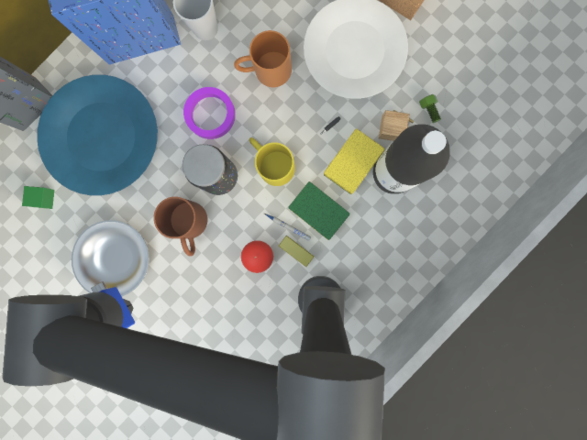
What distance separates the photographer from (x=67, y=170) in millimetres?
971

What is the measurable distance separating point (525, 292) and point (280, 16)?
1174mm

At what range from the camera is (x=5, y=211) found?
3.230 ft

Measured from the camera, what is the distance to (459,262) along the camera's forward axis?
94.0 centimetres

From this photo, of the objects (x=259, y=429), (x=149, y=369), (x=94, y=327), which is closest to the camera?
(x=259, y=429)

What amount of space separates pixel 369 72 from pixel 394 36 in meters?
0.090

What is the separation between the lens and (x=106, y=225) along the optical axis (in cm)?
94.8

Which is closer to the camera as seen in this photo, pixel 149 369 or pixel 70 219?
pixel 149 369

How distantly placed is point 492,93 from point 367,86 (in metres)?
0.260

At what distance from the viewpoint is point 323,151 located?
3.177ft

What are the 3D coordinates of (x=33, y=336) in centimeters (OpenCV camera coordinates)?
(-24.2, 10.9, 43.5)

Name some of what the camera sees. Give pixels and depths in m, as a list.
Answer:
- bottle [412,159]: 0.698 m
- pen [289,227]: 0.954 m
- block [38,197]: 0.941 m

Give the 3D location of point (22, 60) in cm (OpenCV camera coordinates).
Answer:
(-69.7, -41.2, 120.0)

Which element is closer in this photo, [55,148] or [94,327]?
[94,327]

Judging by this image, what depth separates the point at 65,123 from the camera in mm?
982

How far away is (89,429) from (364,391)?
88.8 cm

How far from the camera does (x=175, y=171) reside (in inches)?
38.44

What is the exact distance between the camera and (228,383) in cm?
32.2
